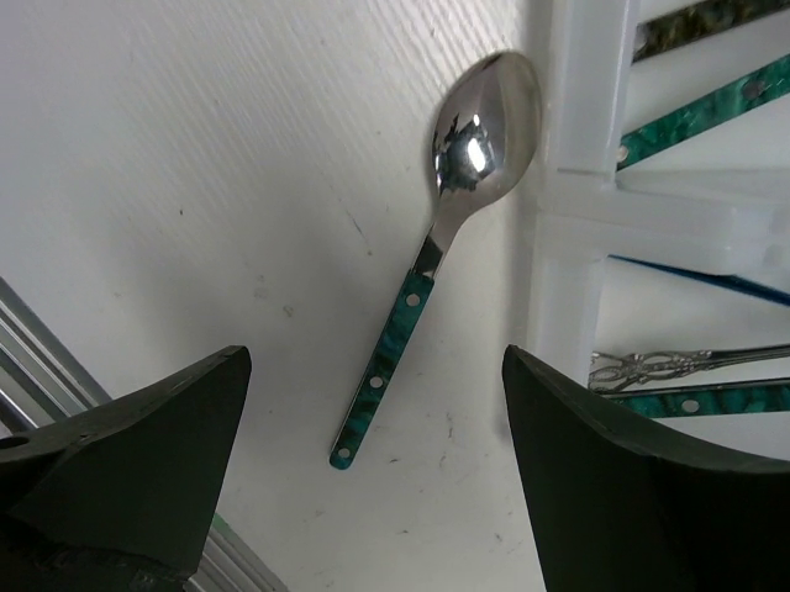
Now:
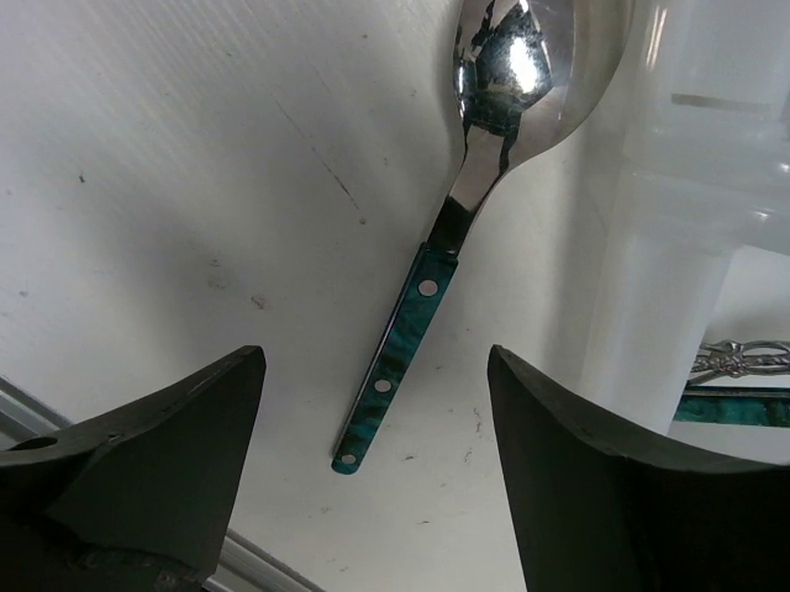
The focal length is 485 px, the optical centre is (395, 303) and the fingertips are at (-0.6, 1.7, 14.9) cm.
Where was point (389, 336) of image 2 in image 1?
[383, 338]
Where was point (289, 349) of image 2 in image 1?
[304, 352]
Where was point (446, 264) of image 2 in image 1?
[426, 283]
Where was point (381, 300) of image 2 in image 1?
[379, 313]
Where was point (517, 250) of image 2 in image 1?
[477, 279]
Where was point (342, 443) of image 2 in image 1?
[340, 438]
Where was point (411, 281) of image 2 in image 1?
[401, 295]
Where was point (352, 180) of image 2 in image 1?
[364, 224]
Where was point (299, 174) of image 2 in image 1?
[329, 217]
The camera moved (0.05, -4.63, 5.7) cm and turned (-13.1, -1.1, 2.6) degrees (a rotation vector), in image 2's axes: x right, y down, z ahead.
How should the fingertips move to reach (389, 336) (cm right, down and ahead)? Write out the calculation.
Match in image 1: (383, 338)
Lens distortion: small
Corrected for the turn = (383, 338) rotated by (13.1, 1.1, -2.6) degrees = (391, 227)
Parallax in y = 227 - 336 = -109 px
Pixels from centre = 227 - 303 = -76 px
Depth = (focal length * move down - pixels from centre * move ahead) / parallax = (485 * (-4.63) - (-76) * 5.7) / (-109) = (-2245.55 - (-433.2)) / (-109) = -1812.35 / (-109) = 16.6 cm
Right of the camera = (x - centre x) * depth / focal length = (389 - 395) * 16.6 / 485 = -0.2 cm
Down from the camera = (y - centre y) * depth / focal length = (336 - 303) * 16.6 / 485 = 1.1 cm
From the fingertips = (right, down, depth) - fingertips = (-0.2, 1.1, 16.6) - (-0.6, 1.7, 14.9) = (0.4, -0.6, 1.7) cm
Between the fingers? no
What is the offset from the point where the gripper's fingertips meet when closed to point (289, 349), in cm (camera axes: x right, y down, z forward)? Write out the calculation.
Match in image 1: (304, 352)
Lens distortion: small
Corrected for the turn = (304, 352) rotated by (13.1, 1.1, -2.6) degrees = (313, 245)
Parallax in y = 245 - 349 = -104 px
Pixels from centre = 245 - 303 = -58 px
Depth = (focal length * move down - pixels from centre * move ahead) / parallax = (485 * (-4.63) - (-58) * 5.7) / (-104) = (-2245.55 - (-330.6)) / (-104) = -1914.95 / (-104) = 18.4 cm
Right of the camera = (x - centre x) * depth / focal length = (289 - 395) * 18.4 / 485 = -4.0 cm
Down from the camera = (y - centre y) * depth / focal length = (349 - 303) * 18.4 / 485 = 1.7 cm
From the fingertips = (right, down, depth) - fingertips = (-4.0, 1.7, 18.4) - (-0.6, 1.7, 14.9) = (-3.4, 0.0, 3.5) cm
Between the fingers? no
